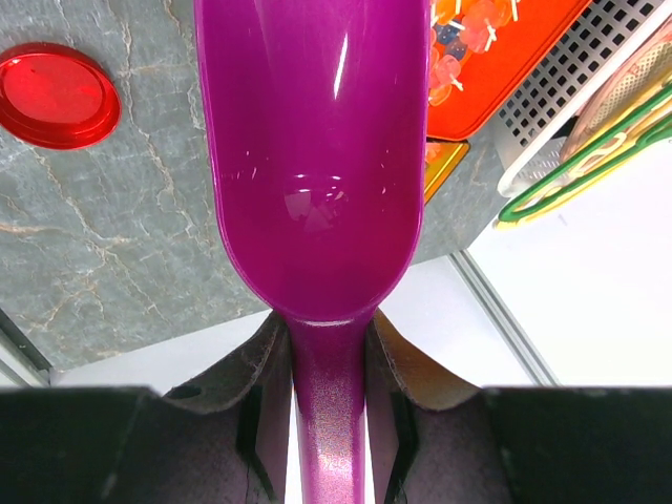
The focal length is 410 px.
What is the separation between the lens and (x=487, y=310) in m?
0.78

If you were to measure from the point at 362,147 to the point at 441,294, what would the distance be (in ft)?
2.29

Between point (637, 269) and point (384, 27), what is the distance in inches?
24.18

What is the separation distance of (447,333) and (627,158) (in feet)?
1.38

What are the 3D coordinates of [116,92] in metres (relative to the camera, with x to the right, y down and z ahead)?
(-0.132, -0.097, 0.245)

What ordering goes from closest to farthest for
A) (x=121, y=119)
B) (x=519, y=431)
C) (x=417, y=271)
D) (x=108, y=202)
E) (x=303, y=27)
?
(x=519, y=431) < (x=303, y=27) < (x=121, y=119) < (x=108, y=202) < (x=417, y=271)

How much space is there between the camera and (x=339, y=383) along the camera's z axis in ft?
0.39

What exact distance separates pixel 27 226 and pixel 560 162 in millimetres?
448

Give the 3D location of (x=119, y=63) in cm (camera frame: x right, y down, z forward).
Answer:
(-12.8, -11.3, 24.2)

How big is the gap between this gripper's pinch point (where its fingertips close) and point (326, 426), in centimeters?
4.1

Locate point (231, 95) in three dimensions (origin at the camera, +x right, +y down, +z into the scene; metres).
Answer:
(-0.026, -0.040, 0.105)

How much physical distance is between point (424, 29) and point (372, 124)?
2.7 cm

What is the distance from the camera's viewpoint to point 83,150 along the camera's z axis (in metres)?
0.28

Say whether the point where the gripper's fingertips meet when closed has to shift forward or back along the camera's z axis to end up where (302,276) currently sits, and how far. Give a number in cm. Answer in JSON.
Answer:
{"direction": "back", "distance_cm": 3.5}

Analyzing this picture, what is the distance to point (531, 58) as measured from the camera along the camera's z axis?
0.32 metres

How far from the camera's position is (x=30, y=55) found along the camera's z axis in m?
0.21

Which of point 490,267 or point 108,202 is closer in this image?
point 108,202

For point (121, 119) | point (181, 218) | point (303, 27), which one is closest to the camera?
point (303, 27)

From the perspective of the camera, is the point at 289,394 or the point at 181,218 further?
the point at 181,218

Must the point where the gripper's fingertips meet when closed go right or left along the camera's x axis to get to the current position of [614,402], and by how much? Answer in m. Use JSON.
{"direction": "right", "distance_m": 0.025}

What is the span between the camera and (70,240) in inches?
13.41

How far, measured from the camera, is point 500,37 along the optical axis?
0.34 meters

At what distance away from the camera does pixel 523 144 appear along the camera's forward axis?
0.36 metres

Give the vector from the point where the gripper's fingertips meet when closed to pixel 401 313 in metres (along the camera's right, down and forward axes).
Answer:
(0.120, 0.086, 0.574)

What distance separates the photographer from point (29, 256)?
33.5cm

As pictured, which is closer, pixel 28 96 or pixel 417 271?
pixel 28 96
